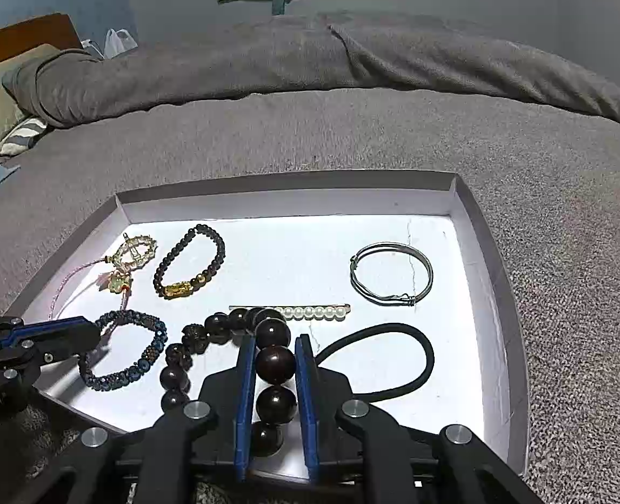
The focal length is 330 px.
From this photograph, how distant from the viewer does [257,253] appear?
0.741ft

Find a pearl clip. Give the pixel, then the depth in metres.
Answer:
(314, 311), 0.178 metres

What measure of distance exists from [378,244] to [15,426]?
26.4 cm

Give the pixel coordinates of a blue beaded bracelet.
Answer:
(147, 325)

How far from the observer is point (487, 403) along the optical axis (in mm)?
121

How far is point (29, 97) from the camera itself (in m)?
0.708

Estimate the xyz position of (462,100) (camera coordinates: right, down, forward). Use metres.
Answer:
(0.260, -0.251, 0.474)

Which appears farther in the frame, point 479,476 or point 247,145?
point 247,145

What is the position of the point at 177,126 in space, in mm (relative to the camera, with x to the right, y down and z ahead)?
(-224, -220, 514)

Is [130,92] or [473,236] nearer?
[473,236]

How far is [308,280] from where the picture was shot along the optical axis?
199 millimetres

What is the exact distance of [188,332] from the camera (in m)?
0.167

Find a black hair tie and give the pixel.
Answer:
(384,354)

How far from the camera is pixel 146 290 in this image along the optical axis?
211 millimetres

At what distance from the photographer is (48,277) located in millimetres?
197

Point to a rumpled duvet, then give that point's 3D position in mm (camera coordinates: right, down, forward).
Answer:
(330, 57), at (48, -370, 556)

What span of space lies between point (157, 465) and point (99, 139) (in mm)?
700

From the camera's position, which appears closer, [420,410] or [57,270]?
[420,410]

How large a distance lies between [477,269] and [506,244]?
59 mm

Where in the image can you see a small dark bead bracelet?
(190, 263)

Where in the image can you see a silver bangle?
(390, 266)

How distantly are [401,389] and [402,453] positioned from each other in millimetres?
80

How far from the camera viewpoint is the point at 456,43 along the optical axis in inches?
19.92
